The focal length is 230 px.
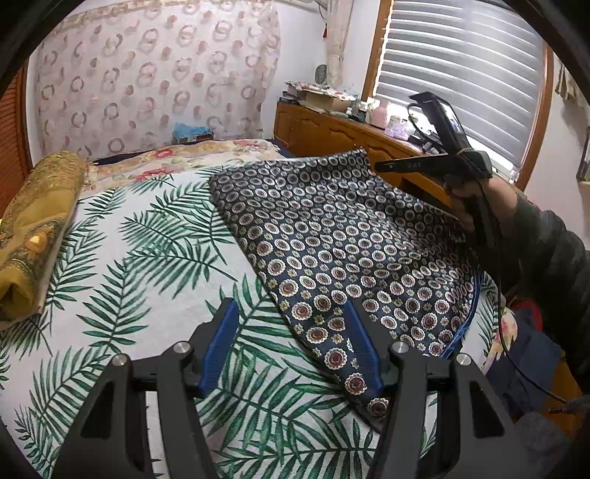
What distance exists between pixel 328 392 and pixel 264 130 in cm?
238.1

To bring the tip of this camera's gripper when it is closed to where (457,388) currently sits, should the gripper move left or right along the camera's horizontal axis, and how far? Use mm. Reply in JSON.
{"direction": "right", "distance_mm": 56}

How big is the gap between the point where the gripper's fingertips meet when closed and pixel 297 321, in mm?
48

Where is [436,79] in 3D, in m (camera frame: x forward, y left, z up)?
(1.093, -1.072, 1.237)

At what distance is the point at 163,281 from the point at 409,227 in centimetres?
32.2

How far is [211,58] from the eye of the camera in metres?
1.34

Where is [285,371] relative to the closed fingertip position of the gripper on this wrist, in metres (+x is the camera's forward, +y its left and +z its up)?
(0.017, 0.005, -0.058)

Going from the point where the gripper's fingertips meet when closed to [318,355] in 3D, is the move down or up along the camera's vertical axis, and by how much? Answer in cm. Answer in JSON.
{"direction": "down", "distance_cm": 4.6}

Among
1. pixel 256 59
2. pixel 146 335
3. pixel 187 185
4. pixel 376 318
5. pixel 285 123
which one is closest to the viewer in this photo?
pixel 146 335

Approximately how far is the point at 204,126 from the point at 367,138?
1403 millimetres

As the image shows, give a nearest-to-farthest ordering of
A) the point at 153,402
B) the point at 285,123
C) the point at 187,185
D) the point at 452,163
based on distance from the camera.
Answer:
the point at 153,402 < the point at 452,163 < the point at 187,185 < the point at 285,123

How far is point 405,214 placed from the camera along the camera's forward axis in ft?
1.03

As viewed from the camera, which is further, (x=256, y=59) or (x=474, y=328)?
(x=256, y=59)

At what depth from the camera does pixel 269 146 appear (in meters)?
1.40

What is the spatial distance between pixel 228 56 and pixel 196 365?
2.22 m

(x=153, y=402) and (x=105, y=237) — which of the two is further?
(x=105, y=237)

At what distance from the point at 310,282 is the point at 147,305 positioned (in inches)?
5.86

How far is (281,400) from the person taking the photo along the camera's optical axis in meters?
0.13

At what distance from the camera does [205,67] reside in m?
1.39

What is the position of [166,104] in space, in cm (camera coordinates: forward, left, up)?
(142.0, 106.5, 119.0)

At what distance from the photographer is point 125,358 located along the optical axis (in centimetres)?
6.1

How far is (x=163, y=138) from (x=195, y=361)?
2111 mm

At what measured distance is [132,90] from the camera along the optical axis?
3.763ft

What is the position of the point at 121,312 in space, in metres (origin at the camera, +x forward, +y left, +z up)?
(0.151, 0.151, -0.060)

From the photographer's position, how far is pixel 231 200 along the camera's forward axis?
273mm

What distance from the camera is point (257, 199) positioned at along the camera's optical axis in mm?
278

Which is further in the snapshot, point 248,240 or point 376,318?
point 248,240
